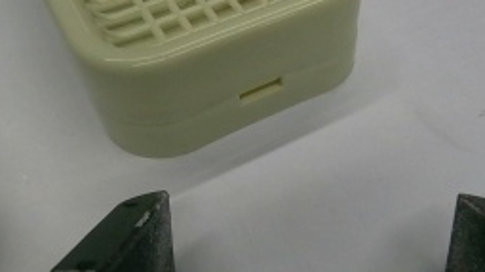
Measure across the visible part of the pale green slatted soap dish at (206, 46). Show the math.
Actual span ≈ 7.8 cm
Opposite edges: (80, 62), (352, 62)
Span in the image = 352 - 80 = 272 px
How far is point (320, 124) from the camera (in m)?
0.126
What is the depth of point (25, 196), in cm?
11.4
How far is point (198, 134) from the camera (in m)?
0.117
